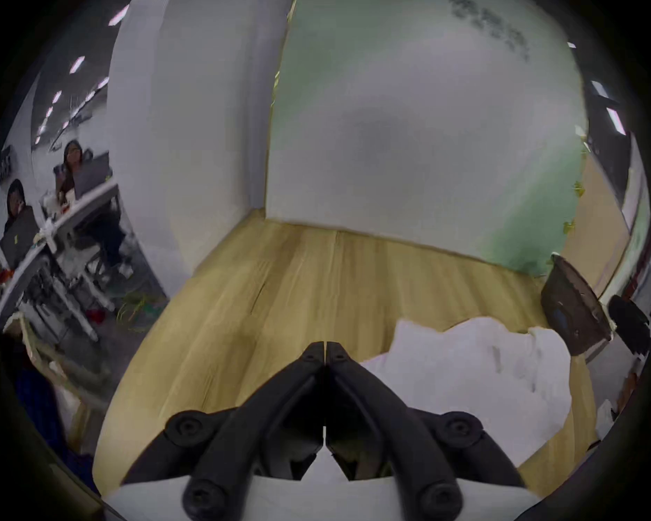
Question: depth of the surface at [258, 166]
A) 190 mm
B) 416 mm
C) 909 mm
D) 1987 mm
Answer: B) 416 mm

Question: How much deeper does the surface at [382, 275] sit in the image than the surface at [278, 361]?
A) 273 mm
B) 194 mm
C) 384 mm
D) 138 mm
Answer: D) 138 mm

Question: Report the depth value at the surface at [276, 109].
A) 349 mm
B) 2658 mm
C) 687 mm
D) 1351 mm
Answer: A) 349 mm

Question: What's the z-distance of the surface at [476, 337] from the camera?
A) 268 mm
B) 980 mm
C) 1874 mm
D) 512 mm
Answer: A) 268 mm

